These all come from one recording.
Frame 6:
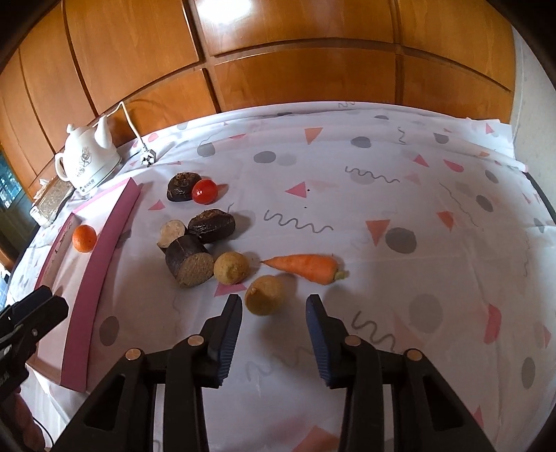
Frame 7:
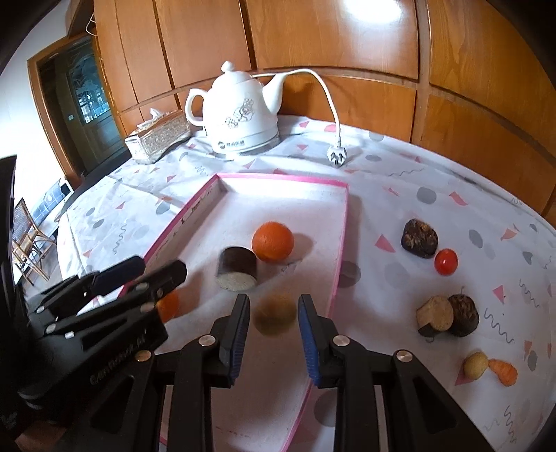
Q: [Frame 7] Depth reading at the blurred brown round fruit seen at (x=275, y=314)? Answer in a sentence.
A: I'd estimate 167mm.
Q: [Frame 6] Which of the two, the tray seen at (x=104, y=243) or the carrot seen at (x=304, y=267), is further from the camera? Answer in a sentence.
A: It's the tray.
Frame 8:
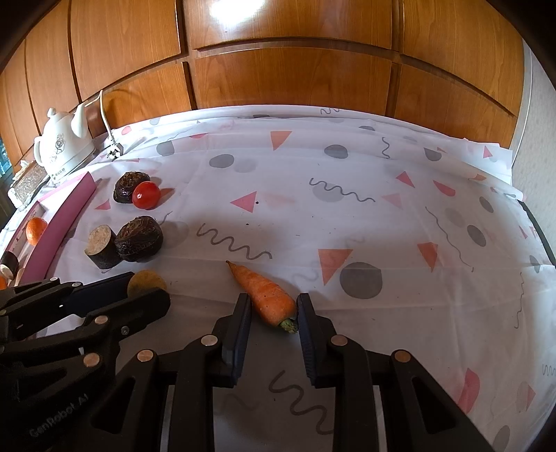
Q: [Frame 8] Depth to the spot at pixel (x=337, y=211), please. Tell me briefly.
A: Maybe 174mm.
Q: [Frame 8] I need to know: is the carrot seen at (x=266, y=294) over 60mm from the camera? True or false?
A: true
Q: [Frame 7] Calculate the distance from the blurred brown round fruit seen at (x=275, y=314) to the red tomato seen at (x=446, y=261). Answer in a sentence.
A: It comes to 179mm.
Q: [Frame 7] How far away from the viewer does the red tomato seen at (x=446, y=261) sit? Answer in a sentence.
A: The depth is 165mm.
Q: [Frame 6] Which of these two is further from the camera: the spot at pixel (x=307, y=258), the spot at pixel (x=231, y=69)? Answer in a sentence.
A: The spot at pixel (x=231, y=69) is more distant.
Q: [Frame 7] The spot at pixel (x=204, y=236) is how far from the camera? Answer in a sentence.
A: The depth is 243mm.
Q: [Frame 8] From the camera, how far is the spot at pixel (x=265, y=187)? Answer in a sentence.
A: It's roughly 200mm from the lens.
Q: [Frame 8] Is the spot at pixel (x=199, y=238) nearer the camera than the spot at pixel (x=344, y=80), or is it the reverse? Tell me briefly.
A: Should be the spot at pixel (x=199, y=238).
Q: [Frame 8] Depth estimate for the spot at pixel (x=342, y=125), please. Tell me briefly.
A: 296mm, roughly.
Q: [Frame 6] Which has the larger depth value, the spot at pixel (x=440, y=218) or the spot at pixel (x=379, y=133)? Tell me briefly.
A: The spot at pixel (x=379, y=133), I'd say.
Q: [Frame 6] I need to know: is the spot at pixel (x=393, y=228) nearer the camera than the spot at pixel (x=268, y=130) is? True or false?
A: true
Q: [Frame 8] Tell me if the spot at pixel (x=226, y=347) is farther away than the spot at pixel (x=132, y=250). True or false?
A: false
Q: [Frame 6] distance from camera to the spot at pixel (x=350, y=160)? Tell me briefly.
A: Looks like 241mm.
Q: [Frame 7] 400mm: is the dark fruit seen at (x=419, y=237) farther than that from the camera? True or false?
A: false
